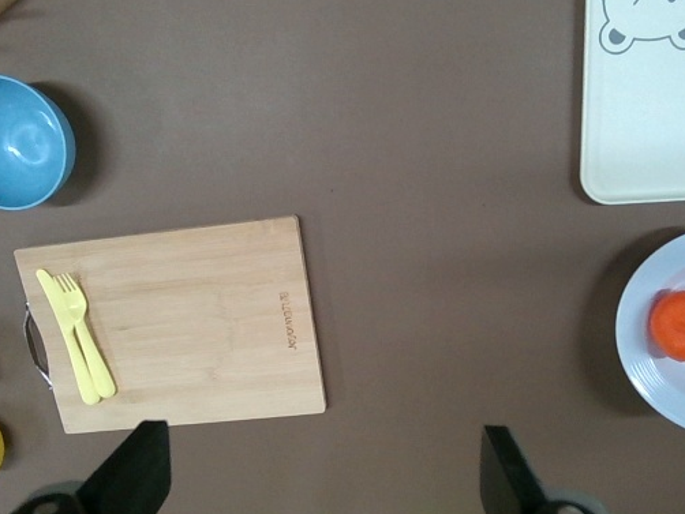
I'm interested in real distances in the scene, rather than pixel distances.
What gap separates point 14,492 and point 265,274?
0.466 meters

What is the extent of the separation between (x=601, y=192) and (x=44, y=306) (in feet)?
2.114

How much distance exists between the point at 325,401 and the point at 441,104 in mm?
366

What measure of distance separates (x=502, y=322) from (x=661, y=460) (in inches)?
10.81

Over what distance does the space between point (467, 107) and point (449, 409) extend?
35.4cm

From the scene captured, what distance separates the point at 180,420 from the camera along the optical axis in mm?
650

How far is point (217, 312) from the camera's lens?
2.012 feet

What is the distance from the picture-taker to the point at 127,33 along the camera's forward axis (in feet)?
1.838

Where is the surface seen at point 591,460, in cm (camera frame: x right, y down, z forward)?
(30.9, 25.3, 64.3)

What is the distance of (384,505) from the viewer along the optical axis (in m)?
0.675

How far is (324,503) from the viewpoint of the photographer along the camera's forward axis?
0.680 m

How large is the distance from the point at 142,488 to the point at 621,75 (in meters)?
0.578

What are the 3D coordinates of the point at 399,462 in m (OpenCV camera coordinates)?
(0.071, 0.258, 0.659)

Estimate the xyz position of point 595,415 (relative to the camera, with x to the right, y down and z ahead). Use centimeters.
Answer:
(30.7, 19.2, 62.9)

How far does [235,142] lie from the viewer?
579mm

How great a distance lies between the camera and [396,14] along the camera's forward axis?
537 millimetres

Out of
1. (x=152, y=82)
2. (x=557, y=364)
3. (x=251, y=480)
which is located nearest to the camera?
(x=152, y=82)

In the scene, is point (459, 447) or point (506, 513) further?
point (459, 447)

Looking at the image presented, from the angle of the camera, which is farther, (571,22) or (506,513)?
(571,22)

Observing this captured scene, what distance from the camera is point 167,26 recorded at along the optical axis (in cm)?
55.6

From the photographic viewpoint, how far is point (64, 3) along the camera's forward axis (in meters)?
0.558

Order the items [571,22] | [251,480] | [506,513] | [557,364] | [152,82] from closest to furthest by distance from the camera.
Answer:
[506,513]
[571,22]
[152,82]
[557,364]
[251,480]

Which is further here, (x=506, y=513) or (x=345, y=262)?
(x=345, y=262)
